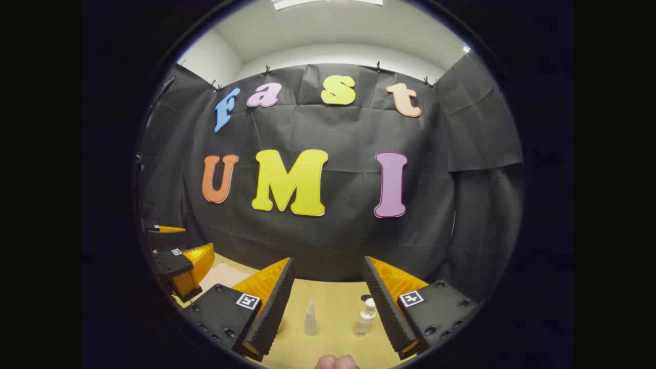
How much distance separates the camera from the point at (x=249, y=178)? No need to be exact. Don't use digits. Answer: Eighty-five centimetres
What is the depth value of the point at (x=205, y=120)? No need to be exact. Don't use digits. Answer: Ninety-one centimetres
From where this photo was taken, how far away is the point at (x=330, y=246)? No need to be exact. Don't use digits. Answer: Seventy-eight centimetres
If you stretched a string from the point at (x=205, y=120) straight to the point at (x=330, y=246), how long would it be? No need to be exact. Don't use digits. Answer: One hundred thirty-five centimetres
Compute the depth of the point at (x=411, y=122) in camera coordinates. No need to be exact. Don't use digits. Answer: Seventy-four centimetres
